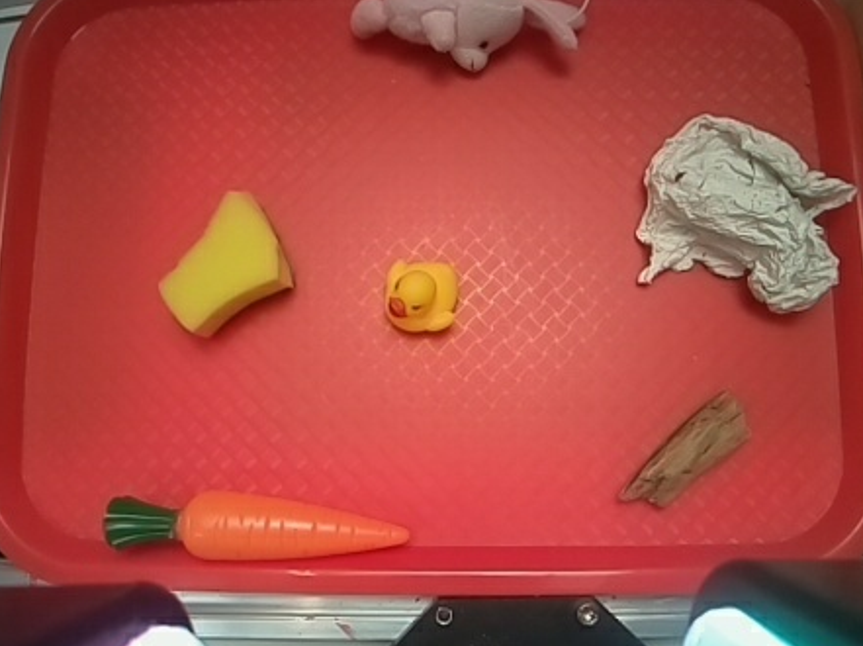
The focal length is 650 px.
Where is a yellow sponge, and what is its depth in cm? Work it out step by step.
Location: (226, 267)
Edge pixels: (163, 297), (274, 231)
Size in pixels = √((274 - 163)² + (297 - 231)²) = 129 px
Physical size ≈ 5.8 cm
Depth = focal length · physical size / size in pixels = 650 · 5.8 / 129 = 29.2 cm
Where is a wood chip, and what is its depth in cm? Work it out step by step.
Location: (687, 451)
Edge pixels: (637, 500), (743, 407)
Size in pixels = √((743 - 637)² + (500 - 407)²) = 141 px
Physical size ≈ 6.4 cm
Depth = focal length · physical size / size in pixels = 650 · 6.4 / 141 = 29.5 cm
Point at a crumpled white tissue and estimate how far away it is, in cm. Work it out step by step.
Location: (736, 208)
Edge pixels: (647, 192), (823, 230)
Size in pixels = √((823 - 647)² + (230 - 192)²) = 180 px
Physical size ≈ 7.6 cm
Depth = focal length · physical size / size in pixels = 650 · 7.6 / 180 = 27.4 cm
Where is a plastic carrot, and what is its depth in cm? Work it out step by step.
Location: (271, 529)
Edge pixels: (104, 526), (400, 526)
Size in pixels = 400 - 104 = 296 px
Physical size ≈ 12.7 cm
Depth = focal length · physical size / size in pixels = 650 · 12.7 / 296 = 27.9 cm
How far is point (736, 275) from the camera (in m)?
0.295
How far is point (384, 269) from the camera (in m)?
0.298
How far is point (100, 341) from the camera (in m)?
0.293
